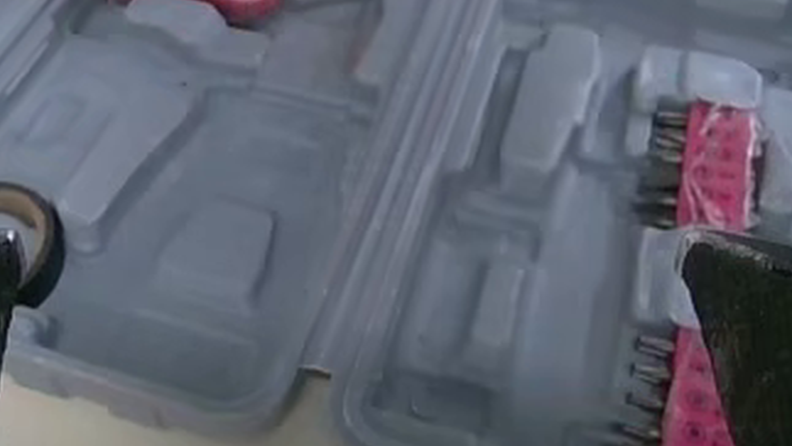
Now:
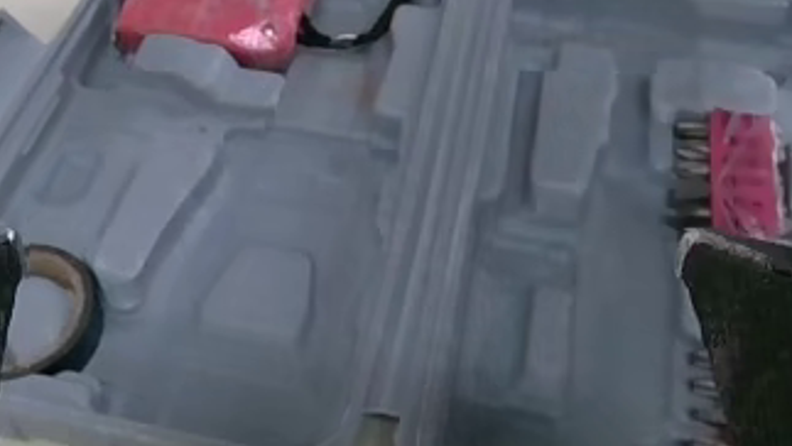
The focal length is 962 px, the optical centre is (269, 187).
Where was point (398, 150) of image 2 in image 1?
[372, 117]
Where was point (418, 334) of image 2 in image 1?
[366, 298]
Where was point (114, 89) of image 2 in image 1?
[103, 40]
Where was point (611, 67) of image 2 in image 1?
[598, 51]
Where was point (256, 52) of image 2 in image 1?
[239, 3]
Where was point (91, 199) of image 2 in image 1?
[66, 144]
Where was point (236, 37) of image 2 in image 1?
out of view
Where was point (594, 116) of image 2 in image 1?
[574, 98]
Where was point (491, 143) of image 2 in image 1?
[466, 117]
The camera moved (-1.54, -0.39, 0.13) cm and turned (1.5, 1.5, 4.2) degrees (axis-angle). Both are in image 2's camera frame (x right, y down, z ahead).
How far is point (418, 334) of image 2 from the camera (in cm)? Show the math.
In image 1: (366, 298)
Lens distortion: small
Corrected for the turn = (366, 298) rotated by (-1.5, -1.5, -4.2) degrees = (350, 317)
Disparity in x = 350 - 418 = -68 px
Pixels from centre = 350 - 269 = 81 px
Depth = (focal length · move right - pixels from centre · move ahead) / disparity = (962 · (-1.54) - 81 · 0.13) / (-68) = (-1481.48 - 10.53) / (-68) = -1492.01 / (-68) = 21.9 cm
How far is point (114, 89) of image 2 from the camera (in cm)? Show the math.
In image 1: (103, 40)
Lens distortion: small
Corrected for the turn = (103, 40) rotated by (-1.5, -1.5, -4.2) degrees = (68, 78)
Disparity in x = 68 - 114 = -46 px
Pixels from centre = 68 - 269 = -201 px
Depth = (focal length · move right - pixels from centre · move ahead) / disparity = (962 · (-1.54) - (-201) · 0.13) / (-46) = (-1481.48 - (-26.13)) / (-46) = -1455.35 / (-46) = 31.6 cm
